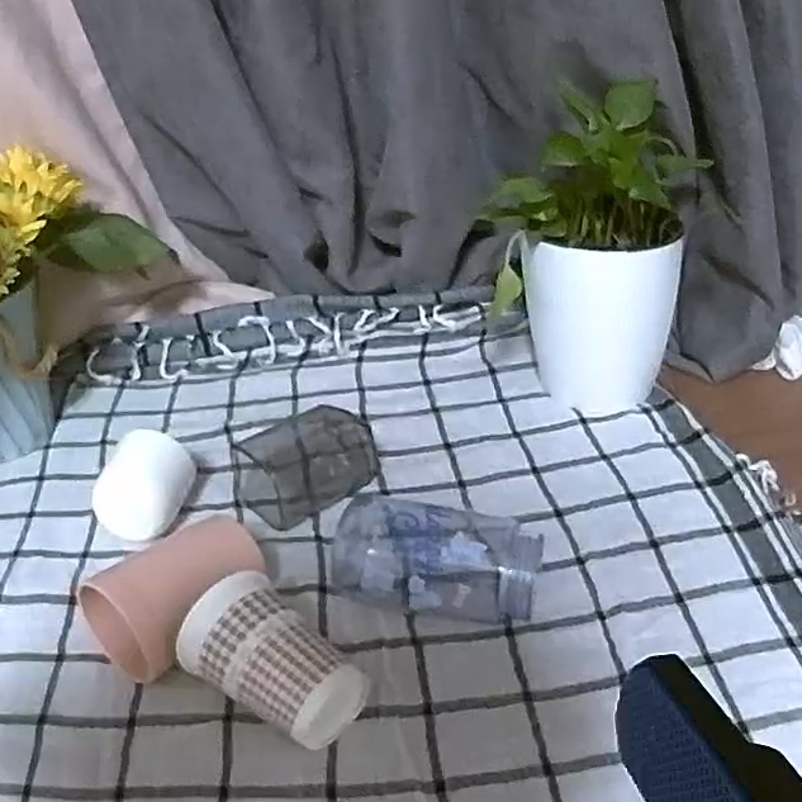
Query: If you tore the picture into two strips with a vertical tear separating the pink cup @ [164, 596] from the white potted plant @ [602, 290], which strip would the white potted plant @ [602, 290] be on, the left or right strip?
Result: Right
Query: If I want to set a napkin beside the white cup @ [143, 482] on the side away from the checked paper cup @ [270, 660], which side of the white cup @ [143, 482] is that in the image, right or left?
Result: Left
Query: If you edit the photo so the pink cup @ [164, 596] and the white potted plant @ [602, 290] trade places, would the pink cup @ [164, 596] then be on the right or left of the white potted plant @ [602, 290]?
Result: Right
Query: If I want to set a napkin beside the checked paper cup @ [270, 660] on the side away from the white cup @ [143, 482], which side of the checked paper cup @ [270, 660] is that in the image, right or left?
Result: Right
